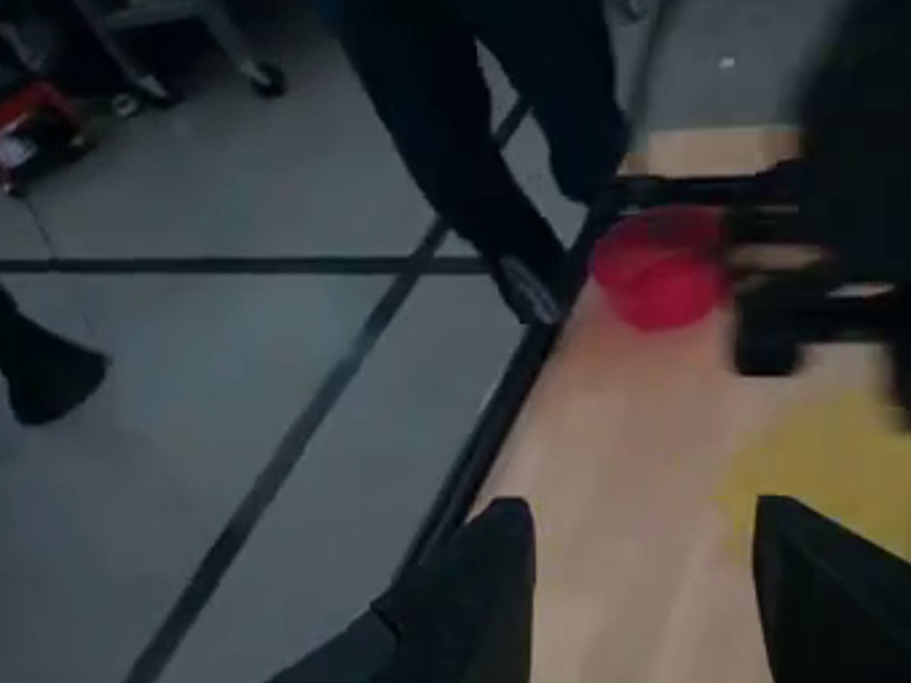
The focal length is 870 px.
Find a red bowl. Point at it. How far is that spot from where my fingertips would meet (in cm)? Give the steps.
Where the fingertips would meet: pixel (649, 537), depth ≈ 11.0 cm
Red bowl: pixel (655, 255), depth ≈ 75.3 cm
Ahead = object depth - fingertip depth = 75.3 - 11.0 = 64.3 cm
Right of the fingertips ≈ 6.5 cm
Down from the fingertips ≈ -13.1 cm
Straight-line distance = √(ahead² + right² + down²) = √(64.3² + 6.5² + (-13.1)²) = 65.9 cm
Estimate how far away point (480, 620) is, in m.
0.072
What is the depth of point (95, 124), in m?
3.638
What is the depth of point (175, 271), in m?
2.594
